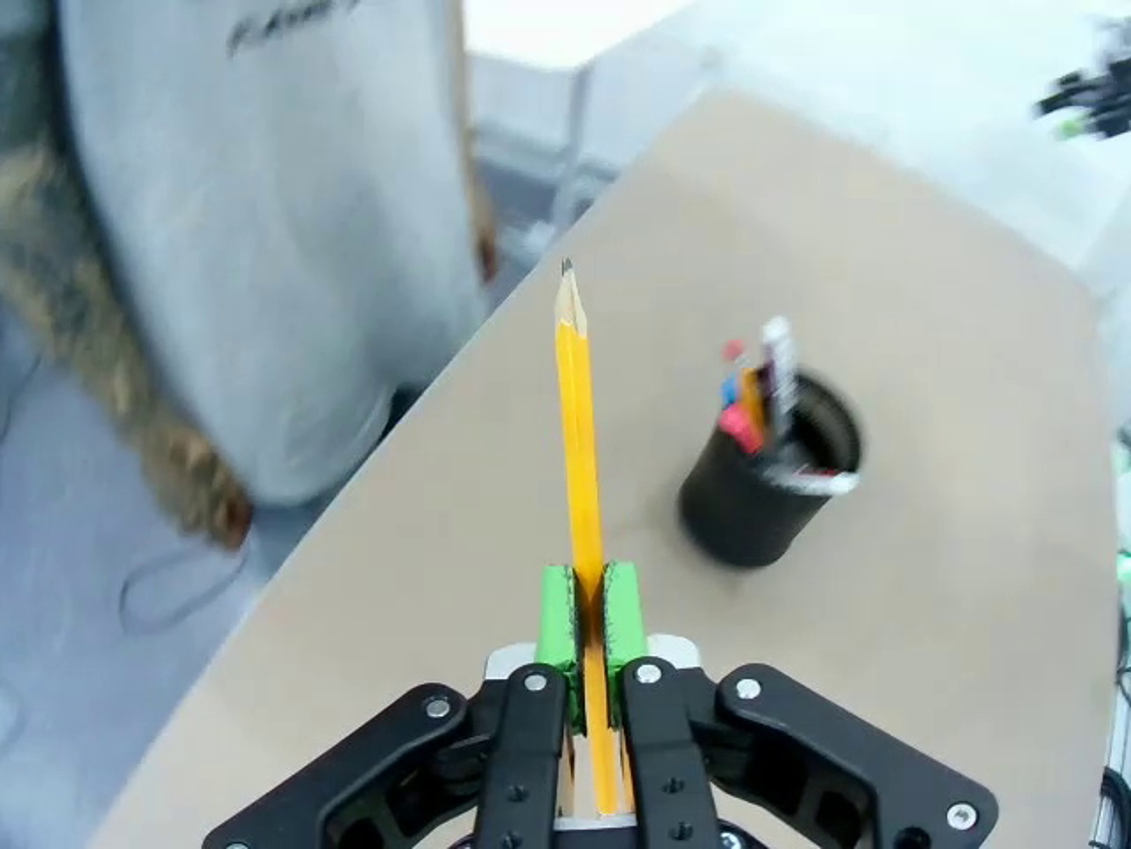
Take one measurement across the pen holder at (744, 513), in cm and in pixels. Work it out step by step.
Actual size ~ 12.0 cm
Opposite edges: (699, 546), (834, 396)
Size in pixels = sqrt((834 - 699)**2 + (546 - 396)**2) = 202 px
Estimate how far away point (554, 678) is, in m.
0.11
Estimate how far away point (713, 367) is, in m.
0.47
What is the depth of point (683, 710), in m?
0.10
